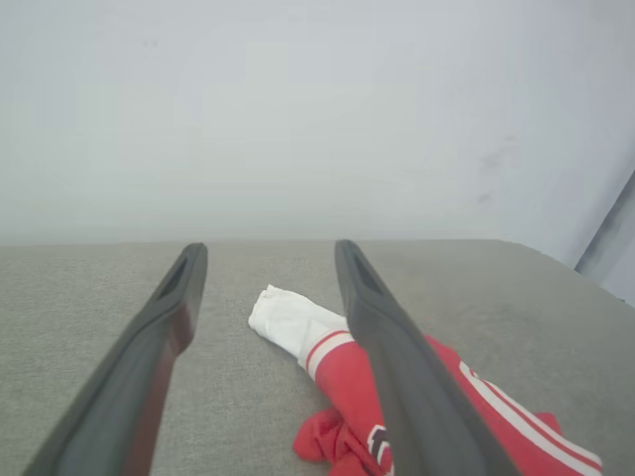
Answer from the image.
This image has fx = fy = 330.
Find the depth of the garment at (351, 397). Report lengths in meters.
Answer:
around 0.212 meters
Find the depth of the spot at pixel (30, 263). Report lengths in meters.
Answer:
around 0.347 meters
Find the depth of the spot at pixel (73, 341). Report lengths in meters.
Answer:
around 0.262 meters
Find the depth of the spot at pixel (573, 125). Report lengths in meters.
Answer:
around 0.808 meters
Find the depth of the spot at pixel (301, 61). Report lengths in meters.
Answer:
around 0.541 meters
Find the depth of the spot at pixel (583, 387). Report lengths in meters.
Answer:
around 0.335 meters
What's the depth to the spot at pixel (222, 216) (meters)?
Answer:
around 0.631 meters
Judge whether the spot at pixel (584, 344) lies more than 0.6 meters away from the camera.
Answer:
no
